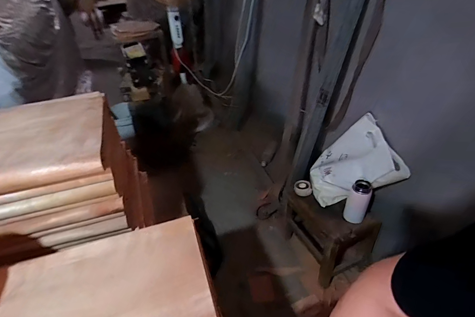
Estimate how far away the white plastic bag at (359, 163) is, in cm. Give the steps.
Opposite edges: (314, 198), (390, 146)
Actual span ≈ 32.6 cm
Apparent span = √((390 - 314)² + (198 - 146)²) = 92 px
Focal length ≈ 280 px
Distance = focal length · actual span / apparent span = 280 · 32.6 / 92 = 99.2 cm
